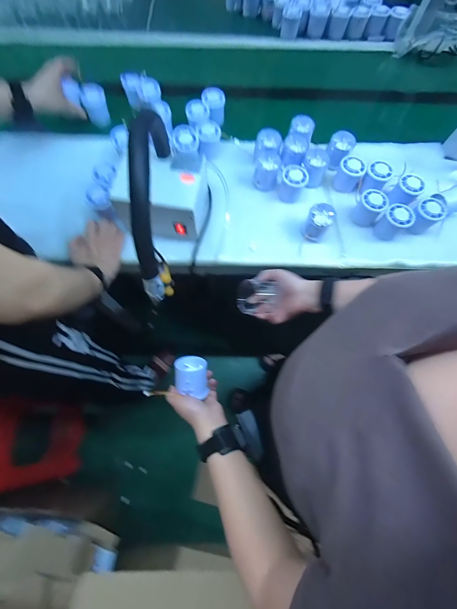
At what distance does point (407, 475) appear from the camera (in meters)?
0.129

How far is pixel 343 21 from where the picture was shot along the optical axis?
80.9 cm

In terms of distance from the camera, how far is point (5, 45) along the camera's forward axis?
810 millimetres

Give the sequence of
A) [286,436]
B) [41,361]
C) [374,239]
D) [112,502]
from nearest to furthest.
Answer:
[286,436]
[41,361]
[374,239]
[112,502]

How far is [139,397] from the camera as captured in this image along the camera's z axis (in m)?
1.112

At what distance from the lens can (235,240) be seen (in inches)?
22.69

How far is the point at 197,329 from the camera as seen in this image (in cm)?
122.5

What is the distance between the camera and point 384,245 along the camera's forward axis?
1.953ft

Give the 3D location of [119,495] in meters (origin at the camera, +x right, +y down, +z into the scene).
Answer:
(-0.430, 0.756, 1.056)

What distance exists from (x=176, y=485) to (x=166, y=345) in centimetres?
57.7

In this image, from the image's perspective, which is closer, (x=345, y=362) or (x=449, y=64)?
(x=345, y=362)

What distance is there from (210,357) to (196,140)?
0.913m

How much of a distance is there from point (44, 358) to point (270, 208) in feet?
1.824

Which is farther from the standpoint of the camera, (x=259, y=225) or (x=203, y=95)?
(x=203, y=95)

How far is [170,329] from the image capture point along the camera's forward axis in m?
1.200

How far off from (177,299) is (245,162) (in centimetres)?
63.6

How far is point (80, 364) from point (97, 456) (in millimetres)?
688

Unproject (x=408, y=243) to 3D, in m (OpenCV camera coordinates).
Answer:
(0.400, -0.136, 0.596)

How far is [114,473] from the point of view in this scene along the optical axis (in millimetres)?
1083

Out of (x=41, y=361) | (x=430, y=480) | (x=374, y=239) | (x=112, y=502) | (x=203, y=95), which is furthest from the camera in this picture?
(x=112, y=502)

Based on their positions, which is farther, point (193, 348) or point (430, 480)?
point (193, 348)

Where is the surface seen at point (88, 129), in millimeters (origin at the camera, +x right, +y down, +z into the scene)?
(-348, -434, 665)

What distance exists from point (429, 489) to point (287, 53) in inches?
44.97
